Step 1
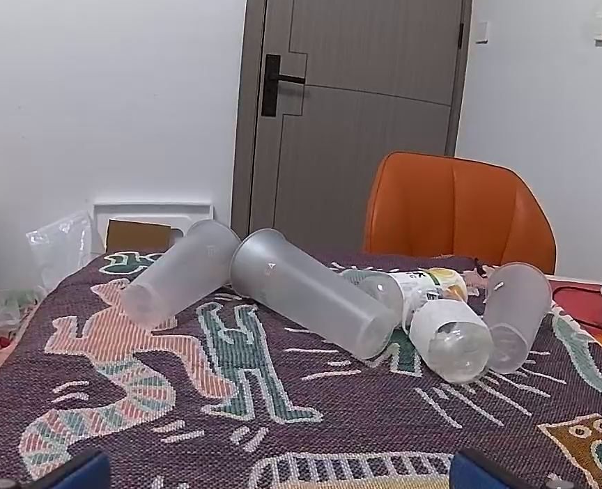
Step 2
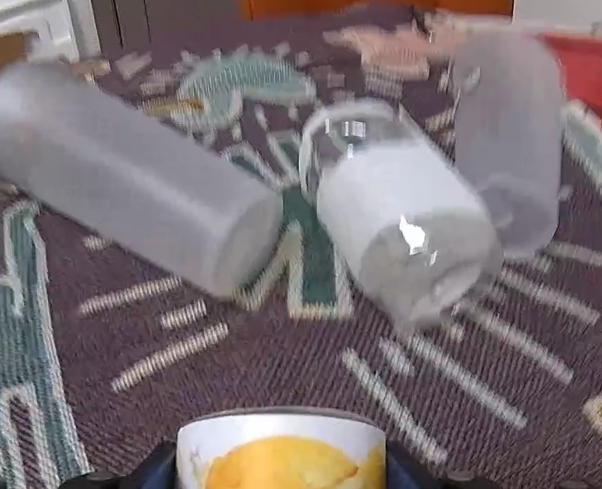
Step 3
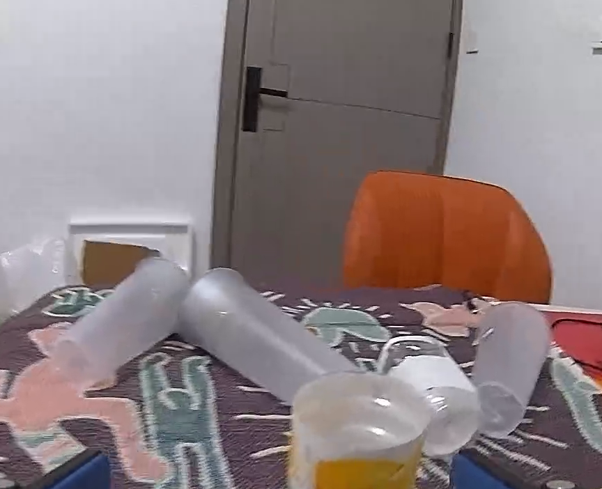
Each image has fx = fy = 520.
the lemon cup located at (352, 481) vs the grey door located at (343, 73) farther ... grey door
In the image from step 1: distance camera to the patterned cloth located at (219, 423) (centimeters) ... 36
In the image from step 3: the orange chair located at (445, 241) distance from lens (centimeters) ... 102
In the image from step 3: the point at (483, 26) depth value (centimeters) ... 165
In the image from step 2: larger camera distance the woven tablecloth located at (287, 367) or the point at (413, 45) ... point at (413, 45)
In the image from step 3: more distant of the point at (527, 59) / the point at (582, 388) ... point at (527, 59)
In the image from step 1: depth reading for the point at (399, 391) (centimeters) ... 44
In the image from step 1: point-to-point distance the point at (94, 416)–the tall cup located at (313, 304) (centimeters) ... 24
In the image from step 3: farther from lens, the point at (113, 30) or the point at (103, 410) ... point at (113, 30)
